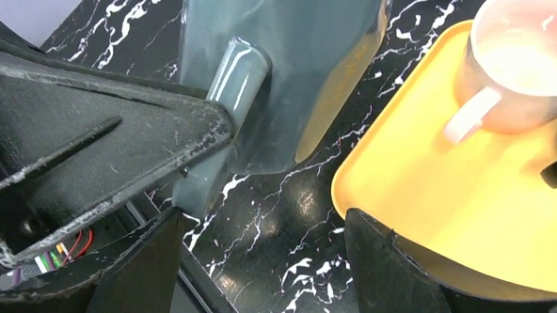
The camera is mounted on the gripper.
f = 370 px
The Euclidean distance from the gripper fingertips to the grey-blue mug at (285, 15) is 77 mm.
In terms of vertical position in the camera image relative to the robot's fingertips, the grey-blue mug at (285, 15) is further up.
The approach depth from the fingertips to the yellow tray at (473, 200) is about 93 mm.
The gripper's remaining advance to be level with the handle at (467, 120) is 103 mm.
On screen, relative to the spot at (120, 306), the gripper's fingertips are higher.
